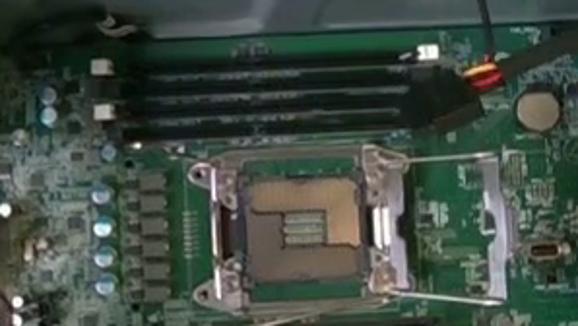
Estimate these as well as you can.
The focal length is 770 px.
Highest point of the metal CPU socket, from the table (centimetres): 2
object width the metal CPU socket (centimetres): 8
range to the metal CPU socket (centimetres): 36
